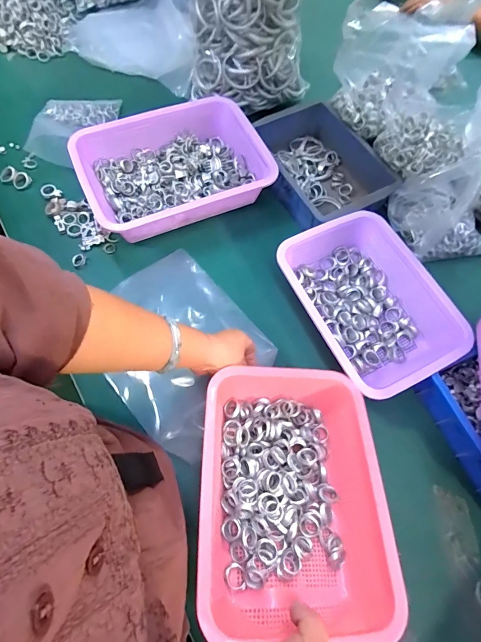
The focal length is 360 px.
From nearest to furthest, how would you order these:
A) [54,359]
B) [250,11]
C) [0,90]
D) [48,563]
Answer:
[48,563], [54,359], [250,11], [0,90]

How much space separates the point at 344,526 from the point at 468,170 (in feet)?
1.834

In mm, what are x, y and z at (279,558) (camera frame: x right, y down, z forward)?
(41, 249, 374)

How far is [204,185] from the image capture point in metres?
0.618

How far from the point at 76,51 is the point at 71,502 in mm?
908

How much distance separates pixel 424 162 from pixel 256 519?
0.578 metres

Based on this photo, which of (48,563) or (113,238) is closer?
(48,563)

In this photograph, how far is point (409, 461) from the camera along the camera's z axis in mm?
492

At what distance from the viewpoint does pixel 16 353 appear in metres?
0.237

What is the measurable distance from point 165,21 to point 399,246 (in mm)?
753

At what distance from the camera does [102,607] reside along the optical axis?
167 millimetres

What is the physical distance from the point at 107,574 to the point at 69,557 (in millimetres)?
32

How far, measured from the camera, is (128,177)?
0.629 m

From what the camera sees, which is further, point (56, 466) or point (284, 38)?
point (284, 38)

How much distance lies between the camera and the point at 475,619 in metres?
0.419

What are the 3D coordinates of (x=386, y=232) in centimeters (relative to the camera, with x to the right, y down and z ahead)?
(23.3, -14.1, 56.9)

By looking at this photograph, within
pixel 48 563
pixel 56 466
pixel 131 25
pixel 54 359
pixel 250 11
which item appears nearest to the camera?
pixel 48 563

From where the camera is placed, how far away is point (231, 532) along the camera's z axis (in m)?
0.393

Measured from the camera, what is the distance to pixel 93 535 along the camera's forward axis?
0.171 m

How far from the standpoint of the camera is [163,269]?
0.581 meters

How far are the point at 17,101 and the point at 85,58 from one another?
170mm

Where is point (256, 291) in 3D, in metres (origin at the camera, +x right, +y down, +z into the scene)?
(0.029, -0.051, 0.621)
